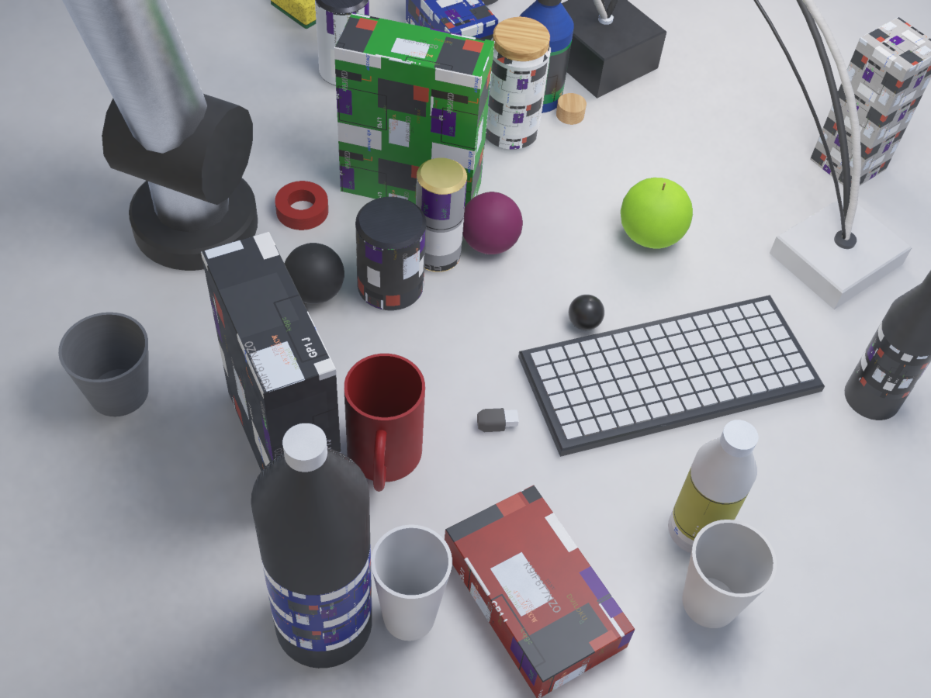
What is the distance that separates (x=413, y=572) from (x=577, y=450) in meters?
0.228

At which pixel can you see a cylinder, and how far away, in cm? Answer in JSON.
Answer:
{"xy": [571, 108], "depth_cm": 143.9}

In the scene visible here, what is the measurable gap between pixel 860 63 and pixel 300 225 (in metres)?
0.667

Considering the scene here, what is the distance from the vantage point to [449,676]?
1.016 metres

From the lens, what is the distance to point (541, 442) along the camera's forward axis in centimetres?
116.7

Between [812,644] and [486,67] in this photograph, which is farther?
[486,67]

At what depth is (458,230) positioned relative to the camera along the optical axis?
4.094 ft

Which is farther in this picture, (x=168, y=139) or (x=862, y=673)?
(x=168, y=139)

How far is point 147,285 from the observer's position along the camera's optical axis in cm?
125.9

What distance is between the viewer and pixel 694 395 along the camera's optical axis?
3.910 ft

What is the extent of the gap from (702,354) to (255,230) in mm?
521

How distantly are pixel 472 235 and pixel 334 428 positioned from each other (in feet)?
1.161

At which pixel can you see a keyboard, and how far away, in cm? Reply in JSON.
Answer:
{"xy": [667, 374], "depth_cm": 121.0}

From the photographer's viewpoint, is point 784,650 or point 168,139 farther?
point 168,139

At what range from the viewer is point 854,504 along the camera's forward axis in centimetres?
114.5

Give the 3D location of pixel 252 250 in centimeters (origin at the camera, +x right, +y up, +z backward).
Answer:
(-18.8, 8.7, -100.7)

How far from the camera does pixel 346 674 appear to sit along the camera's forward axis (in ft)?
3.319

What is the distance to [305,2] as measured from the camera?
4.956ft

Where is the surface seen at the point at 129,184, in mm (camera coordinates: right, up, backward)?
(-397, 195, -1348)
